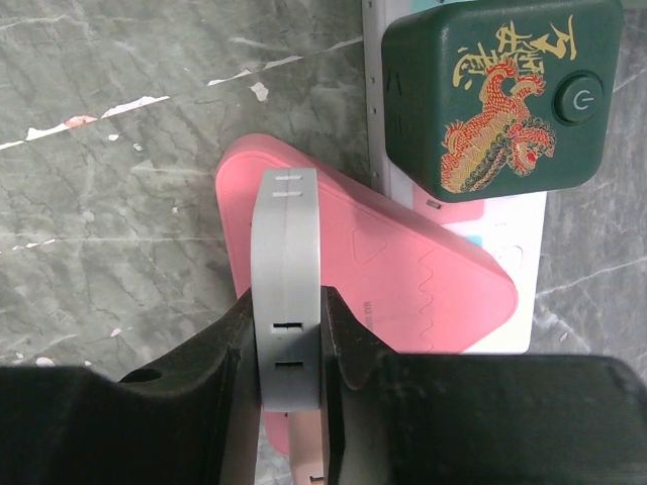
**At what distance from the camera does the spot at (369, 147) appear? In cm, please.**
20.9 centimetres, roughly.

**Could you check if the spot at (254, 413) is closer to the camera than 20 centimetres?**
yes

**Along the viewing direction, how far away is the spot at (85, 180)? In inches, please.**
Roughly 6.3 inches.

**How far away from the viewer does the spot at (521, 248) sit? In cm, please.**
Looks like 21.7 centimetres.

